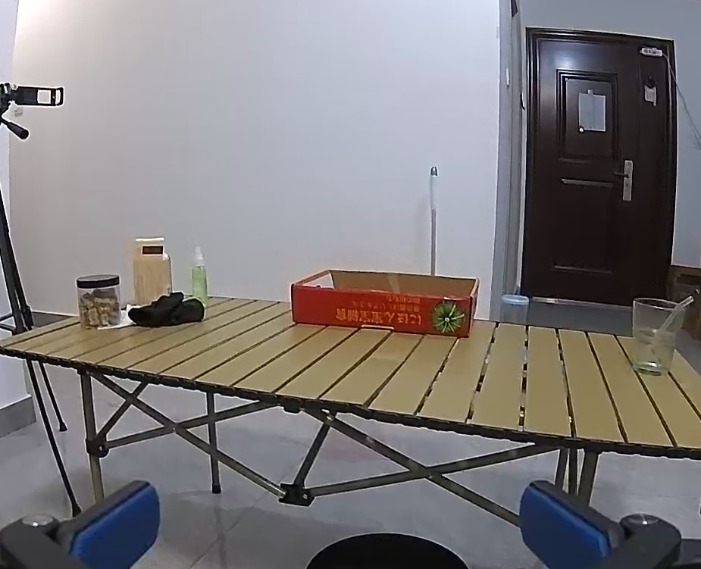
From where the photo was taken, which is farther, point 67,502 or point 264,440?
point 264,440

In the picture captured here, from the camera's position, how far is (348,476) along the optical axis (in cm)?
149.3

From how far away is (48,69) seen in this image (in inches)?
114.39

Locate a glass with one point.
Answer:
[655, 336]

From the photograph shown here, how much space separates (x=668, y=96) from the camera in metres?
3.842

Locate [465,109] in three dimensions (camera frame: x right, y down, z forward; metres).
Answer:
(0.459, -0.709, 2.164)

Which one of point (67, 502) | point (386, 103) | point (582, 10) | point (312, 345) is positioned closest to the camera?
point (312, 345)

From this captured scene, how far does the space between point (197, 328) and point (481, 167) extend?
4.959ft

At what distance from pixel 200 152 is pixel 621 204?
10.638ft

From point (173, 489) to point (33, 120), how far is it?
270.6 centimetres

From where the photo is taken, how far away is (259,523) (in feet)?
4.057

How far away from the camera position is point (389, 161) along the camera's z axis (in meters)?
2.294

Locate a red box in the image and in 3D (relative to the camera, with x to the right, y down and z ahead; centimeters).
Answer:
(384, 311), at (6.1, 4.9, 101.6)

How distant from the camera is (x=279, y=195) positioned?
8.148 feet

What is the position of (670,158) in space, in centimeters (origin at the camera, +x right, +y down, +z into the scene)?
(253.3, -106.5, 391.5)

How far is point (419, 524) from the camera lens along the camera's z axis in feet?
4.080

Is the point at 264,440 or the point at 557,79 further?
the point at 557,79

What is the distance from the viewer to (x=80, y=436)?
164.8 centimetres

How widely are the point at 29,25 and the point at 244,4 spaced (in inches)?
65.47
